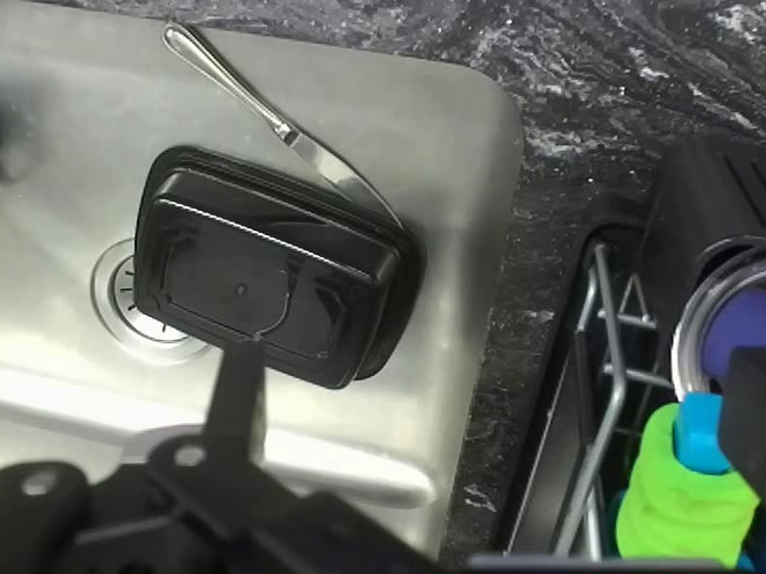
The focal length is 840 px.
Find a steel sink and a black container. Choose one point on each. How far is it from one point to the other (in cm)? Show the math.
Steel sink: pixel (68, 73), depth ~ 62.4 cm
Black container: pixel (251, 280), depth ~ 64.2 cm
Gap in the image plane ~ 20.3 cm
Depth gap = 64.2 - 62.4 = 1.8 cm
Distance = sqrt(gap in the image plane**2 + depth gap**2) = sqrt(20.3**2 + 1.8**2) = 20.4 cm
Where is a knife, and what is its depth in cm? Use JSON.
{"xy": [240, 89], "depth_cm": 60.3}
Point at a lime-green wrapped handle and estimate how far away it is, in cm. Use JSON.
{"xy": [682, 504], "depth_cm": 24.0}
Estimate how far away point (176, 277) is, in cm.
65.7
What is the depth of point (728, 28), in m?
0.386
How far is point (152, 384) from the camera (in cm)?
75.2
